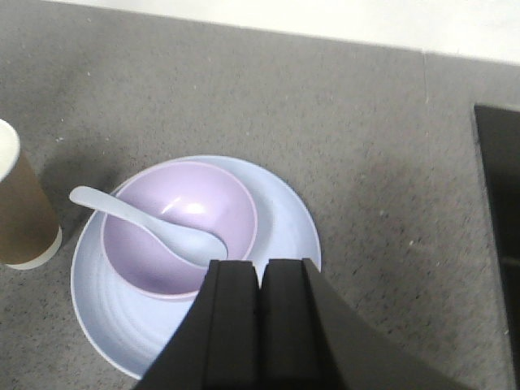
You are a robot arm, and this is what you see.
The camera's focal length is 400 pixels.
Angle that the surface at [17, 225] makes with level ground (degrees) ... 85 deg
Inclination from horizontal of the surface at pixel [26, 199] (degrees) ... 85 deg
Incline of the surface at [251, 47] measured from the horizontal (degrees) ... 0 deg
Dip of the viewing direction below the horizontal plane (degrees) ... 56 deg
